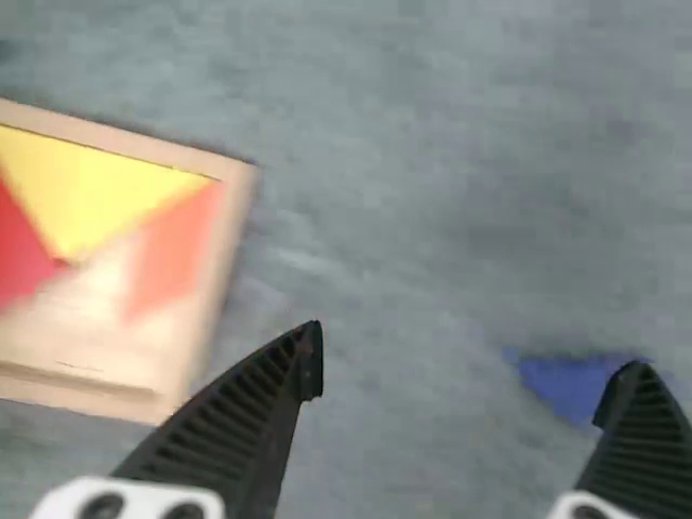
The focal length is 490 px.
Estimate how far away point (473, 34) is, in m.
0.22
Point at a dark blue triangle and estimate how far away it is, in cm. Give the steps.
Pixel: (564, 381)
Edge pixels: (571, 422), (574, 358)
Apparent span = √((574 - 571)² + (422 - 358)²) = 64 px
Actual span ≈ 3.1 cm
Distance from the camera = focal length · actual span / apparent span = 490 · 3.1 / 64 = 23.7 cm
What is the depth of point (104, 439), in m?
0.22
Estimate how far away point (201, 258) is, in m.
0.21
